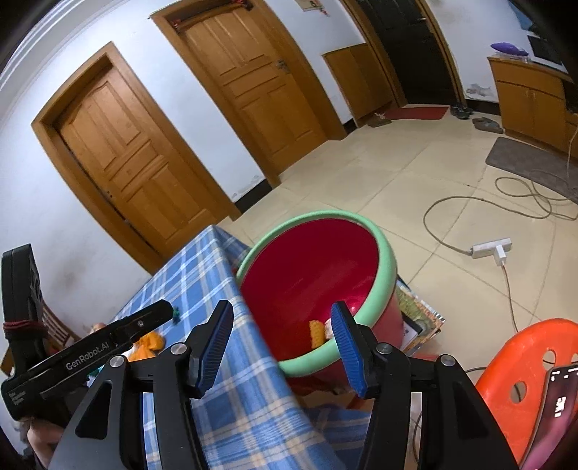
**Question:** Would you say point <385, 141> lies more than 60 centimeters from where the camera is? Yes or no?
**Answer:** Yes.

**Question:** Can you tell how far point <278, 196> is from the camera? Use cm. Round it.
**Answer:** 179 centimeters.

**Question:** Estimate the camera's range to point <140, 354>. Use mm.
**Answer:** 257 millimeters.

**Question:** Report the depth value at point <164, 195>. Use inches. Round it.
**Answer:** 69 inches.

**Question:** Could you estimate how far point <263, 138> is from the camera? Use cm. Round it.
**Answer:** 192 centimeters.

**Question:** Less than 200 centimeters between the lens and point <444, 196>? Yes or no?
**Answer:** Yes.

